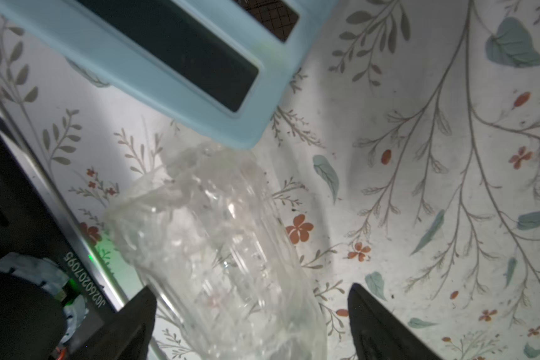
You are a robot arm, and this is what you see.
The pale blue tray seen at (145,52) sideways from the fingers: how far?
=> 3.1 cm left
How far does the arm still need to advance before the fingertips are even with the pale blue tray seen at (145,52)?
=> 1.1 cm
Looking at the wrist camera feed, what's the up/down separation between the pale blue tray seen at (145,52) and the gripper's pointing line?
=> 9.0 cm up
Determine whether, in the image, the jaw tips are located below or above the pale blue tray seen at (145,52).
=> below
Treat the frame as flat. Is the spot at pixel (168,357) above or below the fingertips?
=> below
